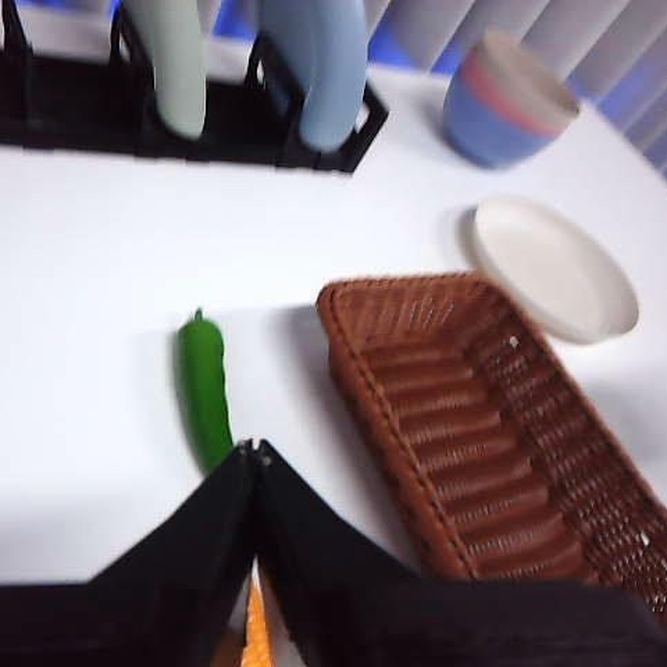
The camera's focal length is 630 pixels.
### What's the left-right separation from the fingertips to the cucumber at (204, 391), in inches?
Left: 1.2 inches

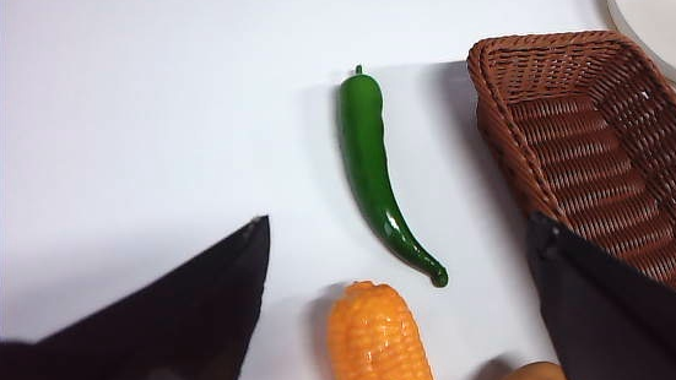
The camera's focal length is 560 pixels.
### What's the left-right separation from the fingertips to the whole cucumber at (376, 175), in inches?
Left: 0.6 inches

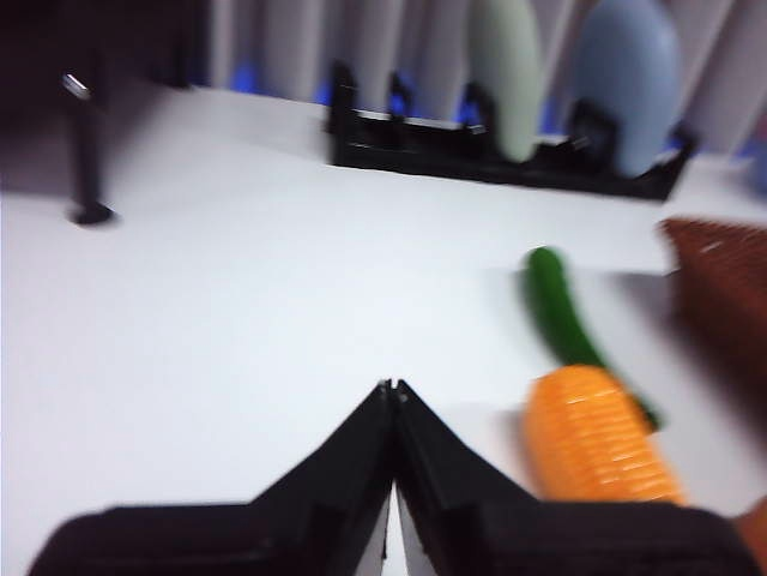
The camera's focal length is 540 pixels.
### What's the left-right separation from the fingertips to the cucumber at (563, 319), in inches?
Right: 4.4 inches

